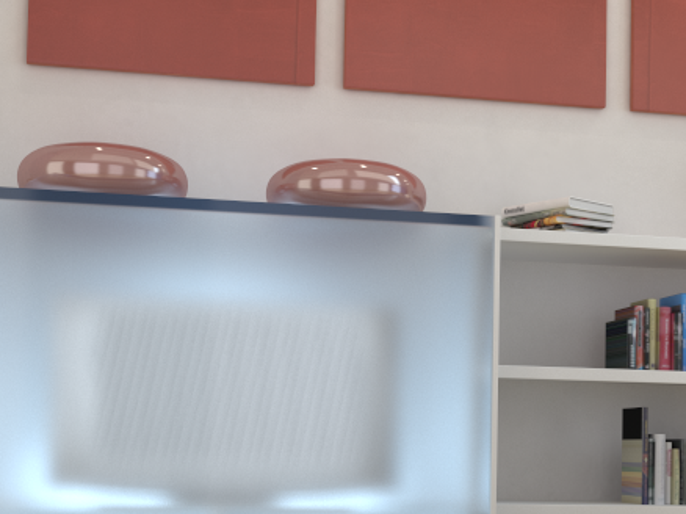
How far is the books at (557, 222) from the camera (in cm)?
495.8
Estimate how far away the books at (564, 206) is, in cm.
497.8
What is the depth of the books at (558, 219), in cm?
497.7
